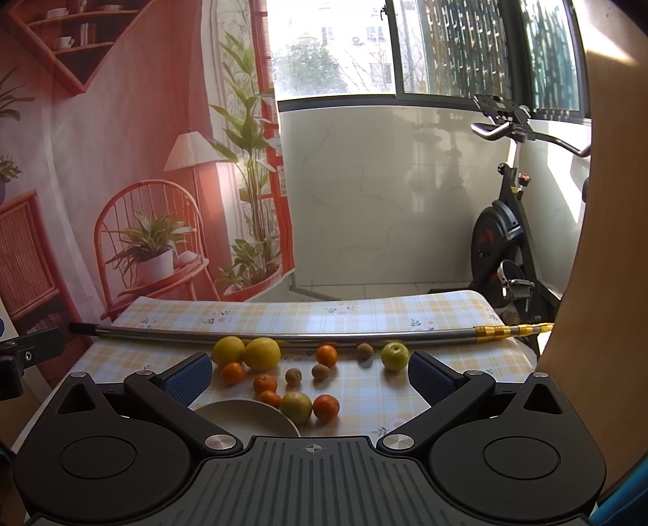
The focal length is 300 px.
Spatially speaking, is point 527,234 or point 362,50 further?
point 362,50

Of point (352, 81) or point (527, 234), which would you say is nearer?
point (527, 234)

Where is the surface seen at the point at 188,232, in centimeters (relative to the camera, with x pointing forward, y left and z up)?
(100.3, 43.4, 17.8)

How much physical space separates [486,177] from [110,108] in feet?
5.599

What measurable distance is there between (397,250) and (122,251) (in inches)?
52.71

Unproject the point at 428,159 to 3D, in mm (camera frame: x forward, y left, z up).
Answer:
(1375, -600, 631)

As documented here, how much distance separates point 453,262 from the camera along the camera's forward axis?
1601mm

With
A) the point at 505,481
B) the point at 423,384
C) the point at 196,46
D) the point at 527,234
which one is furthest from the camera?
the point at 527,234

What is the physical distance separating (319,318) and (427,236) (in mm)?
1156

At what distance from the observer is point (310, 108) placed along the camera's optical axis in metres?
1.322

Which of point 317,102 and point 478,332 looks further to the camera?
point 317,102

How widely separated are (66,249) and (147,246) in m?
0.286

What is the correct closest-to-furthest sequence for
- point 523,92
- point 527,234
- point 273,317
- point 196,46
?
1. point 273,317
2. point 196,46
3. point 527,234
4. point 523,92

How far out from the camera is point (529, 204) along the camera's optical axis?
1052mm

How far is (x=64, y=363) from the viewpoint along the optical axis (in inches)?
26.36

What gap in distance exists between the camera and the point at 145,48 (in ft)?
2.095

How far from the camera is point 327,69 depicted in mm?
1299

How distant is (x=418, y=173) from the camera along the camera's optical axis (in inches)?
55.66

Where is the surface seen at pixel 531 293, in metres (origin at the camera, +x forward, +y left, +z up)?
(0.788, -0.711, -0.034)

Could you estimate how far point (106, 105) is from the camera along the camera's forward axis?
0.624 metres

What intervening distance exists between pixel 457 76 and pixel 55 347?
1.948 meters

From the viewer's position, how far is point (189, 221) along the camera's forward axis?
99.4 cm

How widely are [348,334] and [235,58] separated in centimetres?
112.8
